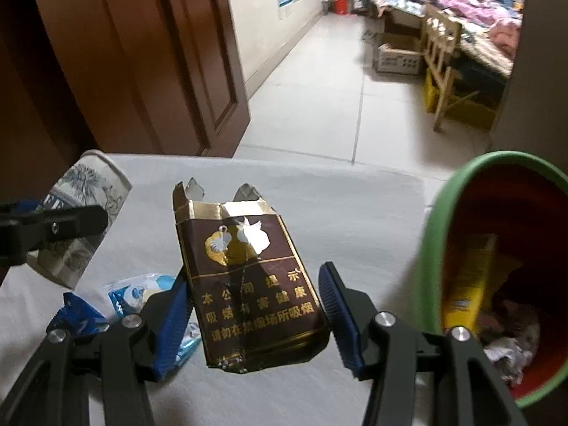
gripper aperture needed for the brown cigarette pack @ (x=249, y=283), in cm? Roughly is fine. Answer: 5 cm
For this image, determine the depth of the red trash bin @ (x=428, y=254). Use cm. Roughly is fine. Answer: 16 cm
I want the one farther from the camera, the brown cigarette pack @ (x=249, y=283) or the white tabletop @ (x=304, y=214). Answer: the white tabletop
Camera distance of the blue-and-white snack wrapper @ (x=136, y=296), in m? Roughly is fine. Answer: 0.20 m
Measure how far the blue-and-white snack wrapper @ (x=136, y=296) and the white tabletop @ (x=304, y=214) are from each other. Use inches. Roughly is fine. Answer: 7 in
